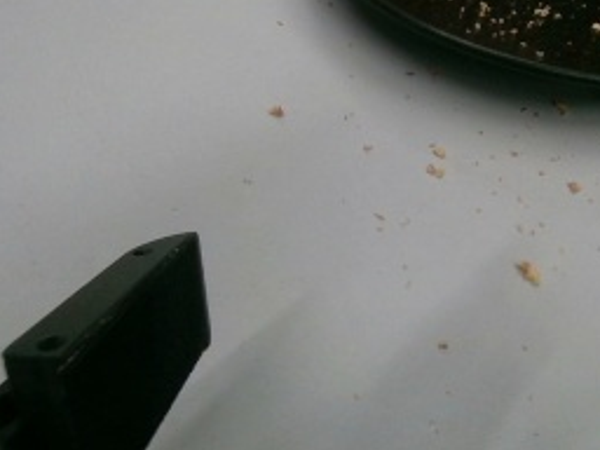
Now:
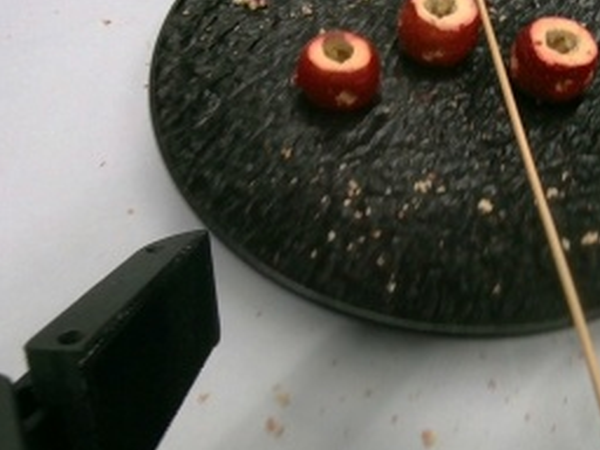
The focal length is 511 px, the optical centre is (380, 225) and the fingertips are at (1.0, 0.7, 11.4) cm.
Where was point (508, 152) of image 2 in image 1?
out of view
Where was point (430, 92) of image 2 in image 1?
out of view
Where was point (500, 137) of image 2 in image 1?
out of view
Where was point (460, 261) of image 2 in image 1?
[588, 53]
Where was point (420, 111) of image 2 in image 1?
out of view
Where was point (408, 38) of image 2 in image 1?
out of view
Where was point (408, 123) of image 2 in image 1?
out of view
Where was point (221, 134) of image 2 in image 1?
out of view
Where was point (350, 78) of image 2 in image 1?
out of view
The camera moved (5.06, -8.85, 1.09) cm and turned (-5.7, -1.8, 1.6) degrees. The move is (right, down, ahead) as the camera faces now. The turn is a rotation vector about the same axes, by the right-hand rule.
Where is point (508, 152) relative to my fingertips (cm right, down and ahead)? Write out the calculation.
Same point in image 1: out of view, so can't triangulate
Depth ≈ 18.2 cm
Right of the camera = (x - centre x) · depth / focal length = (508 - 380) · 18.2 / 511 = 4.6 cm
Down from the camera = (y - centre y) · depth / focal length = (152 - 225) · 18.2 / 511 = -2.6 cm
From the fingertips = (right, down, depth) - fingertips = (4.6, -2.6, 18.2) - (1.0, 0.7, 11.4) = (3.6, -3.3, 6.8) cm
Between the fingers? no
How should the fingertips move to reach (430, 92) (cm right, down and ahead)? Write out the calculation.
Same point in image 1: out of view, so can't triangulate
Depth ≈ 19.4 cm
Right of the camera = (x - centre x) · depth / focal length = (430 - 380) · 19.4 / 511 = 1.9 cm
Down from the camera = (y - centre y) · depth / focal length = (92 - 225) · 19.4 / 511 = -5.0 cm
From the fingertips = (right, down, depth) - fingertips = (1.9, -5.0, 19.4) - (1.0, 0.7, 11.4) = (0.9, -5.7, 8.0) cm
Between the fingers? no
